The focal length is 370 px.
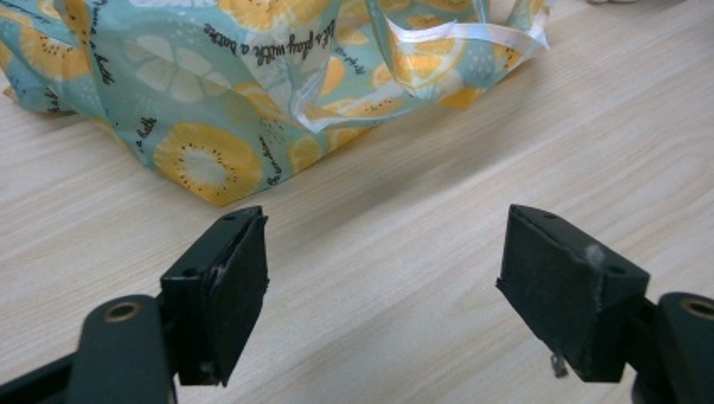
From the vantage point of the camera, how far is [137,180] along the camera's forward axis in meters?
0.183

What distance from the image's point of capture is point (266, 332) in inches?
5.50

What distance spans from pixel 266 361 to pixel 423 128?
13.8 cm

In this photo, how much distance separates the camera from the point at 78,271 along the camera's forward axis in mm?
155

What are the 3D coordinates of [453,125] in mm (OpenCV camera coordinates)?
(53, -43, 202)

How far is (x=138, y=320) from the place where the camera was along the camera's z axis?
62mm

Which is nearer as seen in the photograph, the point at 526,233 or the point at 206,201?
the point at 526,233

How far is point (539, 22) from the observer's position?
22.6cm

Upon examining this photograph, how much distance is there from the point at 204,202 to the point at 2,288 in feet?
0.282

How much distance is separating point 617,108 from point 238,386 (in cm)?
23.7

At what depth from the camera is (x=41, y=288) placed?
0.496ft

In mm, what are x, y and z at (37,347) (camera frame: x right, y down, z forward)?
(-121, 55, 137)

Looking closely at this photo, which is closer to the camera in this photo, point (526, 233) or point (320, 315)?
point (526, 233)

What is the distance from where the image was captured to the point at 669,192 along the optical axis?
0.566 feet

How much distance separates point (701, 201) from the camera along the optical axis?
169 millimetres

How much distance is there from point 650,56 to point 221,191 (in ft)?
0.904

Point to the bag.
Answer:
(253,93)
